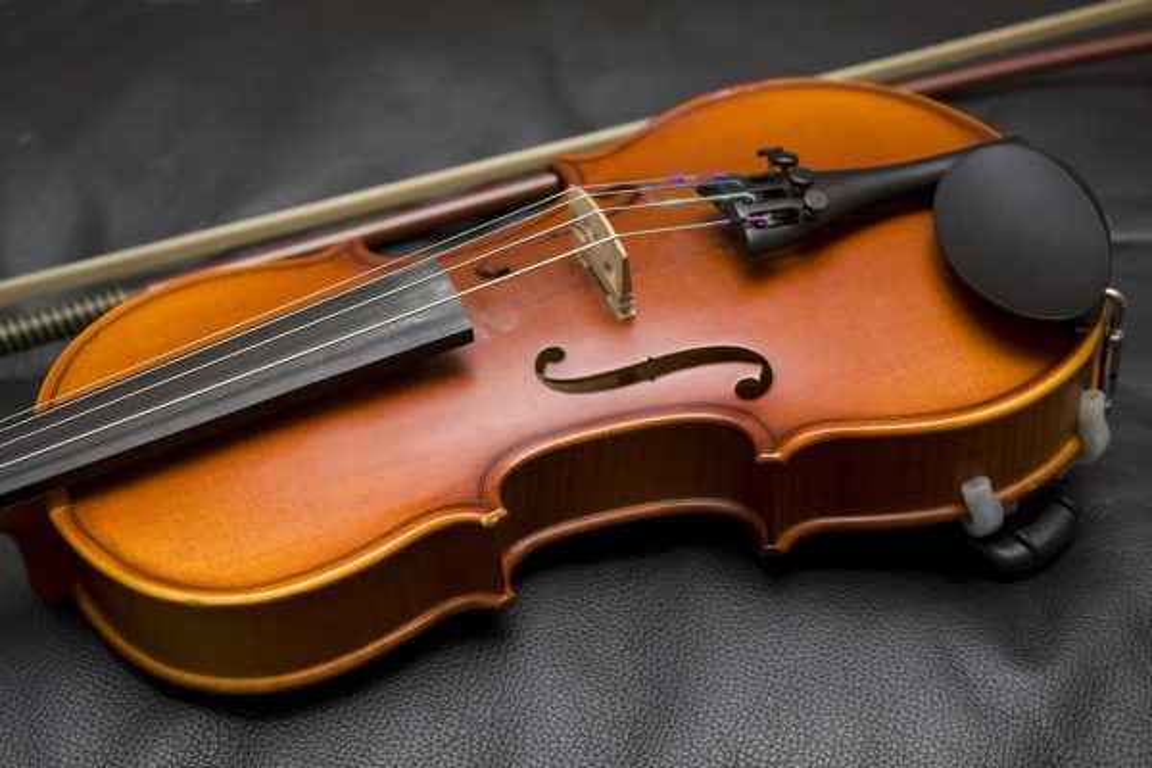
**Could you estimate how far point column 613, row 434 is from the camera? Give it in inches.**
25.0 in

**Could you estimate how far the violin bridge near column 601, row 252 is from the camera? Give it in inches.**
26.2 in

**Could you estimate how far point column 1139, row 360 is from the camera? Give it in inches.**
29.5 in

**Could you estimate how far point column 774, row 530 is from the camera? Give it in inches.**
26.1 in

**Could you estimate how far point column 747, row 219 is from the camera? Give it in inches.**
26.4 in

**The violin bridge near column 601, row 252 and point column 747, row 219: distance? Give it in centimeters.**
5.2 cm

